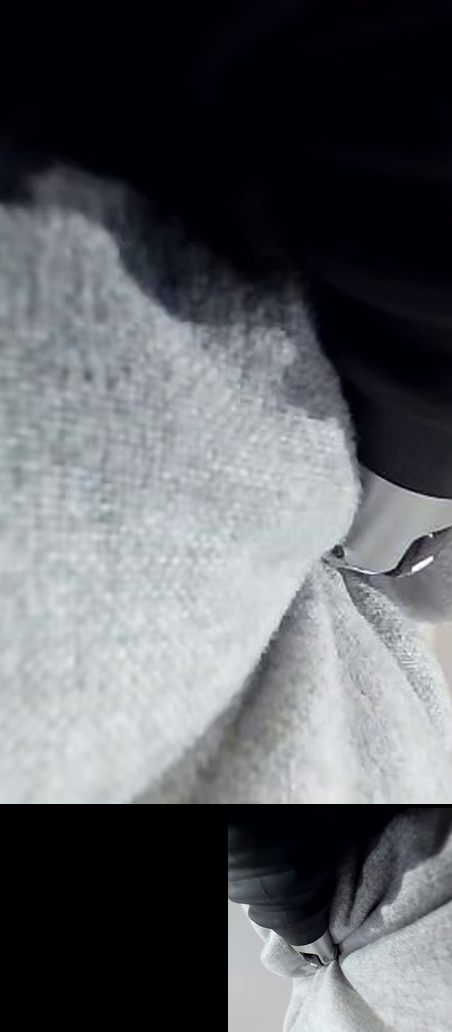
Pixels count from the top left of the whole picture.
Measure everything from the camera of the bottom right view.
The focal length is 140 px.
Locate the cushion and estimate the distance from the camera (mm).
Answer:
(411, 971), 56 mm

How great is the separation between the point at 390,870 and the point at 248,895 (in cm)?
6.2

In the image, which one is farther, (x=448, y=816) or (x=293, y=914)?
(x=293, y=914)

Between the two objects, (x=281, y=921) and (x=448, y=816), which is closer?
(x=448, y=816)

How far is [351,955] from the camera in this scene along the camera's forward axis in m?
0.07

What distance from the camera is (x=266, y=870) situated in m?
0.05

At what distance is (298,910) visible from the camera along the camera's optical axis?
6.3 centimetres

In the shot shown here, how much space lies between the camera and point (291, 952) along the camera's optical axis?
9.0 cm

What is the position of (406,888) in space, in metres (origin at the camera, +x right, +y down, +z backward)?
(0.027, -0.013, -0.059)

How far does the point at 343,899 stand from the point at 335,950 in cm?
3.5

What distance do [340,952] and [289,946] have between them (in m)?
0.03

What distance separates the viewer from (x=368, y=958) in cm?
6.4

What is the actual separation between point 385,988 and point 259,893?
6.9 centimetres

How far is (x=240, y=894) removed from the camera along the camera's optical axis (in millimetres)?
61

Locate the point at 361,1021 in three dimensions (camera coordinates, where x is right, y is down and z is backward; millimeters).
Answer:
(10, 47, -64)

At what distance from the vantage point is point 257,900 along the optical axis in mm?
62

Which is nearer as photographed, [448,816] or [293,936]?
[448,816]

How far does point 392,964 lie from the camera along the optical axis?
2.39 inches
